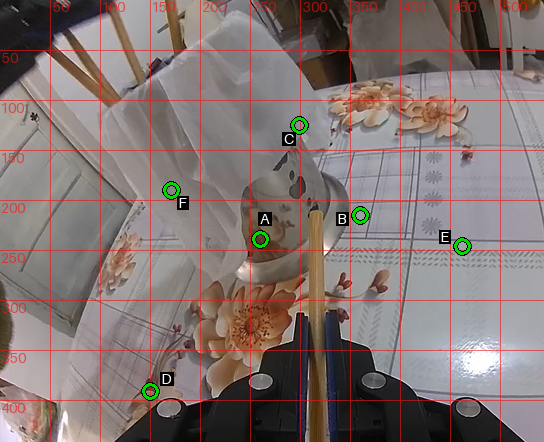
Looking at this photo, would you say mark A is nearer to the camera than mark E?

No.

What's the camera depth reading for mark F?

15.5 cm.

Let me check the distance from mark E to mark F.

17.9 cm.

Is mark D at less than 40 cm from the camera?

Yes.

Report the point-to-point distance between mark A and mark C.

8.5 cm.

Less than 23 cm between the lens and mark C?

Yes.

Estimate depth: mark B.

22.5 cm.

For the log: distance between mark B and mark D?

23.5 cm.

